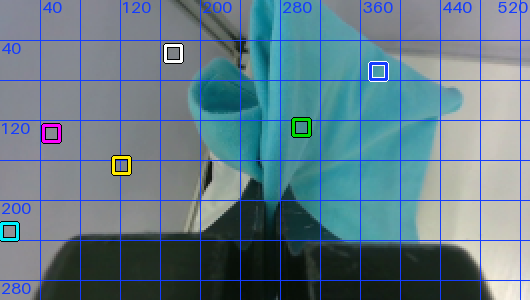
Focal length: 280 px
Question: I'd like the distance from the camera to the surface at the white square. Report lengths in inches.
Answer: roughly 16.3 inches

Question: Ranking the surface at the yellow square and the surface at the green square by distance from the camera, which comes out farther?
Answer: the surface at the yellow square

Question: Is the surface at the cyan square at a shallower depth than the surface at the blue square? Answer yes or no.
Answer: no

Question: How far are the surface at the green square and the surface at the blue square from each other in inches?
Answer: roughly 3.6 inches

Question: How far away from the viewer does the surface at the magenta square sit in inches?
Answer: roughly 11.5 inches

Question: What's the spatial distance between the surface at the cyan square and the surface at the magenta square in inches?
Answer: roughly 4.1 inches

